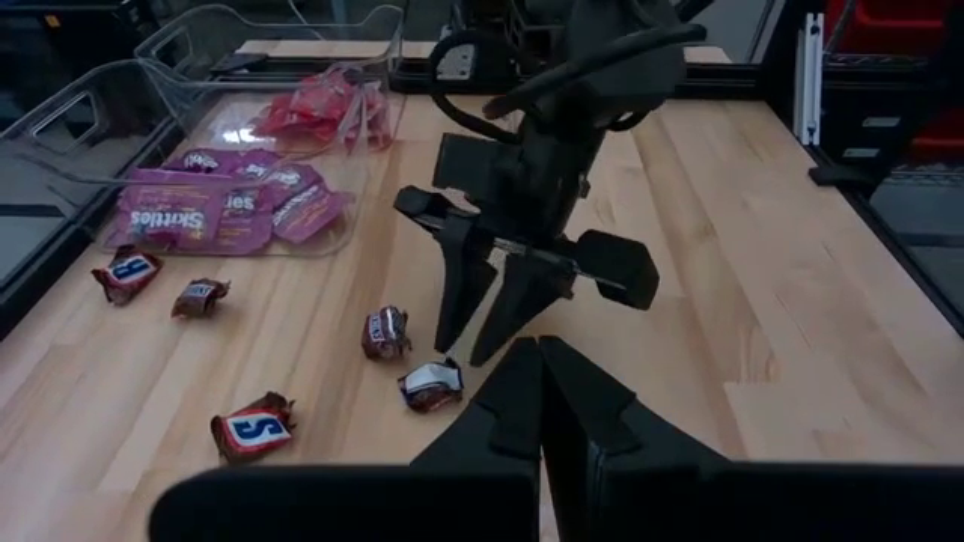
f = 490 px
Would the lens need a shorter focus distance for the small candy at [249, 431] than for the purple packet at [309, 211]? yes
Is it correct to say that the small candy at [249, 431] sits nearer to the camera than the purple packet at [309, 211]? yes
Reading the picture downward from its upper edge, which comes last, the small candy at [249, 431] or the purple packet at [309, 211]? the small candy
